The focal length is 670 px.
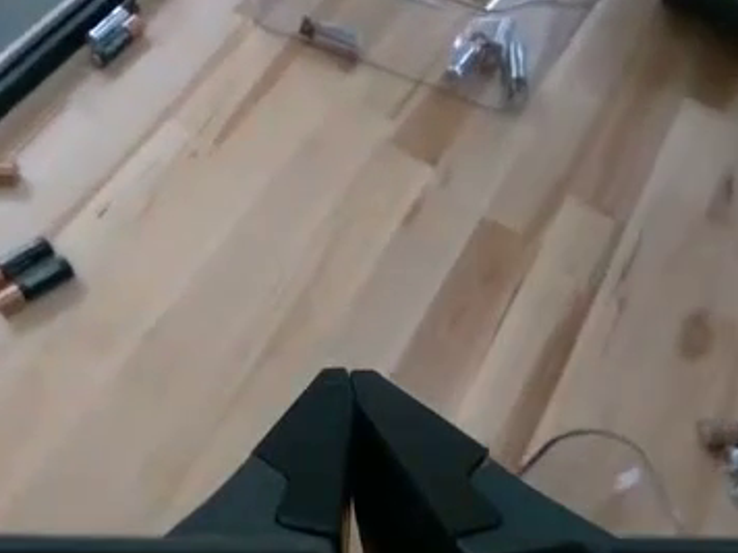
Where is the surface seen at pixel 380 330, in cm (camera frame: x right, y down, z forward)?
(0.6, 3.3, 41.3)

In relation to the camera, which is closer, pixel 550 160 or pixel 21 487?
pixel 21 487

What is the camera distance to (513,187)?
481 mm

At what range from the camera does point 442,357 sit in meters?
0.411

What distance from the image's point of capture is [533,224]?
46.9 cm

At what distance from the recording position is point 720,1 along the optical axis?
568 mm

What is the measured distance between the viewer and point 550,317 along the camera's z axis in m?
0.435

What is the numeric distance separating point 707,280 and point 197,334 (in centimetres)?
33.3

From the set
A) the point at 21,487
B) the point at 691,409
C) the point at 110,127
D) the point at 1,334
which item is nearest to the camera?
the point at 21,487

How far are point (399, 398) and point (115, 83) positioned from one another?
45.2 cm

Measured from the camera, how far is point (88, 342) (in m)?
0.379

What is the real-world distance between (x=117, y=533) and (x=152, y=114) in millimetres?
282

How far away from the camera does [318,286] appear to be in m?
0.421

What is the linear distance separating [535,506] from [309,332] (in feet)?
1.127

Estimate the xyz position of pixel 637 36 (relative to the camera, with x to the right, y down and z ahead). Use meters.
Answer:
(0.217, -0.196, 0.577)

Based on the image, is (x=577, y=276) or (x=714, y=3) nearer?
(x=577, y=276)

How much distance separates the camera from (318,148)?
18.62 inches

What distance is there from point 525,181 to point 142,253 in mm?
267

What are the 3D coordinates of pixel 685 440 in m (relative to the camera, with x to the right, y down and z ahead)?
(0.182, 0.096, 0.409)

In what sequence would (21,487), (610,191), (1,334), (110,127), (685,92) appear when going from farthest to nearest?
(685,92), (610,191), (110,127), (1,334), (21,487)

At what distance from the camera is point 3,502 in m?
0.330

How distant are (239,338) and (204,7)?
28.7cm

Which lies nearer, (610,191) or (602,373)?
(602,373)
